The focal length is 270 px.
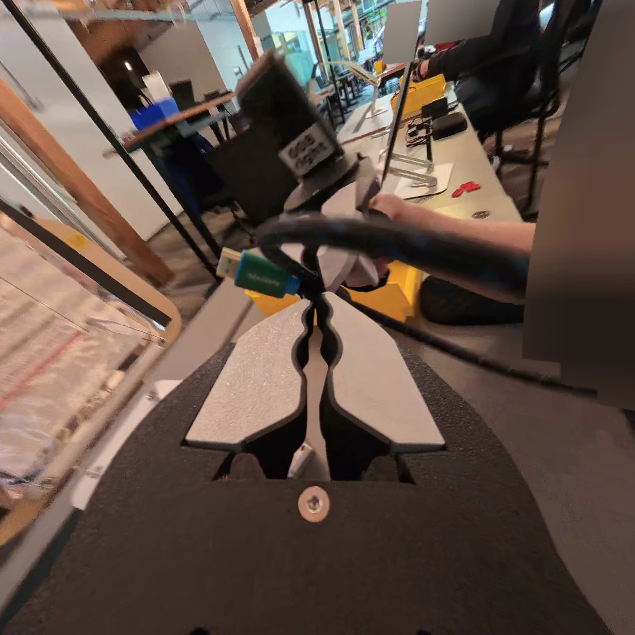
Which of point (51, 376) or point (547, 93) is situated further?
point (547, 93)

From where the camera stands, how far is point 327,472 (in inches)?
12.69

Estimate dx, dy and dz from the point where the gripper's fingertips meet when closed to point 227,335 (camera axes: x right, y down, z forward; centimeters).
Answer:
(-20.3, 4.9, 46.1)

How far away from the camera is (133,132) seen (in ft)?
6.609

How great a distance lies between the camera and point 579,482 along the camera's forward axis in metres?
0.241

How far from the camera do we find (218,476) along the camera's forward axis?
58 mm

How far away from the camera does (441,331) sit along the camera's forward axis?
0.410 metres

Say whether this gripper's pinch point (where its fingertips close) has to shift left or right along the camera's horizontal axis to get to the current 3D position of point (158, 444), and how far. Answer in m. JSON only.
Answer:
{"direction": "left", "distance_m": 0.036}

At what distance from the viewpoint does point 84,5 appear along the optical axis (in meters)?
3.639

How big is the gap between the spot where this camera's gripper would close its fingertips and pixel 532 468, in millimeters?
286

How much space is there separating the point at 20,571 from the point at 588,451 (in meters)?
0.718

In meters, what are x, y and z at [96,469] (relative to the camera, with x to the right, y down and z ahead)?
(-0.349, 0.240, 0.420)

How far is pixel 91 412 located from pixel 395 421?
406 millimetres

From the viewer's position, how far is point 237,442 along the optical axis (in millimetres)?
63

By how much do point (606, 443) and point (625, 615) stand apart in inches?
4.95

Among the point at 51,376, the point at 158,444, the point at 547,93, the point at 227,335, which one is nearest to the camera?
the point at 158,444

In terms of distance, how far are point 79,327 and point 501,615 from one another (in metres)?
0.461

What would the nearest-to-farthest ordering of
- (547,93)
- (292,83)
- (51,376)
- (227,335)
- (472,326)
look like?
(292,83)
(51,376)
(472,326)
(227,335)
(547,93)

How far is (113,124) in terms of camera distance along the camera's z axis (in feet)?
14.473

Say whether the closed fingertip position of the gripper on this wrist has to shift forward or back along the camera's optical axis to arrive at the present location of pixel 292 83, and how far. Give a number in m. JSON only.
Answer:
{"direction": "forward", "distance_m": 0.039}

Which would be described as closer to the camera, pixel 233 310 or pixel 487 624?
pixel 487 624

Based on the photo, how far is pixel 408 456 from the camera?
0.202 feet

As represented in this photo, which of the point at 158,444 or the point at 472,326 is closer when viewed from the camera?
the point at 158,444

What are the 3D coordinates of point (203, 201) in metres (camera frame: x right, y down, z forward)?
(-1.175, -1.192, 2.748)

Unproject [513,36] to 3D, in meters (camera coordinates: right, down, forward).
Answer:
(0.991, -1.418, 1.345)

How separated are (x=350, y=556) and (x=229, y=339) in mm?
583

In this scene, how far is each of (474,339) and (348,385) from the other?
1.215 feet
